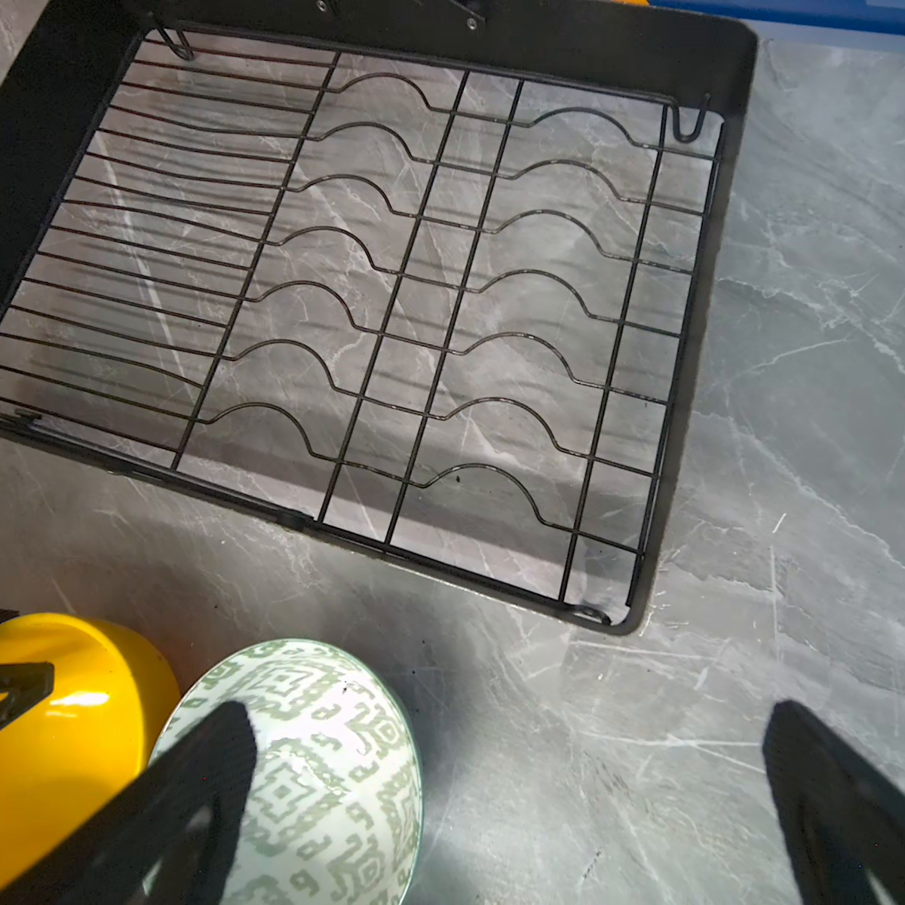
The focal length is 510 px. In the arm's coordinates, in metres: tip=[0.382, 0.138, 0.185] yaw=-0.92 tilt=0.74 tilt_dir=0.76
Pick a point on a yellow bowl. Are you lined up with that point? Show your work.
Yellow bowl: at (8, 802)
Where the gripper would land, going straight down: (546, 637)
Offset right in the image ≈ -0.253 m
Offset up in the image ≈ -0.067 m
Image right, in the arm's axes = (cos(yaw), sin(yaw)) = (cos(-0.92), sin(-0.92)) = (0.606, -0.796)
Image up, in the arm's axes = (-sin(yaw), cos(yaw)) = (0.796, 0.606)
Move = offset right × image right + offset up × image up = -0.253 × (0.606, -0.796) + (-0.067) × (0.796, 0.606) = (-0.207, 0.161) m
Target = tip + move = (0.382, 0.138) + (-0.207, 0.161) = (0.175, 0.299) m
Length of the move = √((-0.207)² + 0.161²) = 0.262 m
Lined up (within 0.02 m)? 0.262 ≥ 0.02, so no
